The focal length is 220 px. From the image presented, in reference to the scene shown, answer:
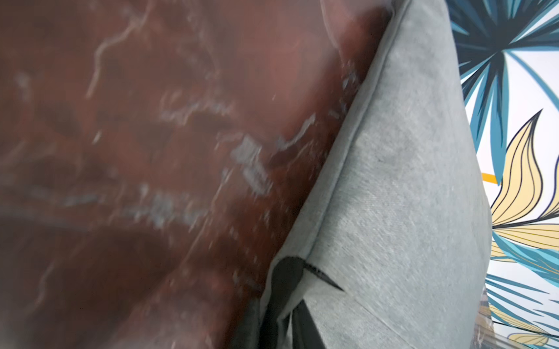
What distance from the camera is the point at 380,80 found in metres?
0.145

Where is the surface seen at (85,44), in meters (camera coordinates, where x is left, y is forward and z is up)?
(0.067, 0.076, 0.042)

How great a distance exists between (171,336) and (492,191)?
531 millimetres

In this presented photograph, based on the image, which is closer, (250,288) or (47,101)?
(47,101)

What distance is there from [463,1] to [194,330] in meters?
0.400

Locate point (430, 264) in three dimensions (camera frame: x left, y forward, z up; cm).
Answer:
(-11.2, 16.5, -6.3)

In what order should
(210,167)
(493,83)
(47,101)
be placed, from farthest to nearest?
(493,83) → (210,167) → (47,101)

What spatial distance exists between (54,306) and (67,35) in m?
0.085

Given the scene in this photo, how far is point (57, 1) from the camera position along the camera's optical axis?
72 mm

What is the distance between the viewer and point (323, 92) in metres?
0.151

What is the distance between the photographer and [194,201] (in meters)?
0.099

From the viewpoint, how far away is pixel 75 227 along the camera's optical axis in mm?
75

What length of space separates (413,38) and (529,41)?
0.217 m

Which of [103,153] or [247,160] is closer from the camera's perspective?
[103,153]

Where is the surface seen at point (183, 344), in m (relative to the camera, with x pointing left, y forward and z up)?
(0.043, 0.096, -0.072)

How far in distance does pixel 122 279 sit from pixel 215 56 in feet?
0.319

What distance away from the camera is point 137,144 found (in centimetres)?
8.6

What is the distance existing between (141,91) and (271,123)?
0.063m

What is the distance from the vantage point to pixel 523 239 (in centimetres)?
43.4

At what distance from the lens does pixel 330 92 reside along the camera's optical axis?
6.11 inches

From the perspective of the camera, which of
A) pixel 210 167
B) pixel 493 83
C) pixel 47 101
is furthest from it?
pixel 493 83

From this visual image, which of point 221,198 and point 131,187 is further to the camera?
point 221,198

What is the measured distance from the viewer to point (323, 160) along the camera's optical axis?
5.96 inches
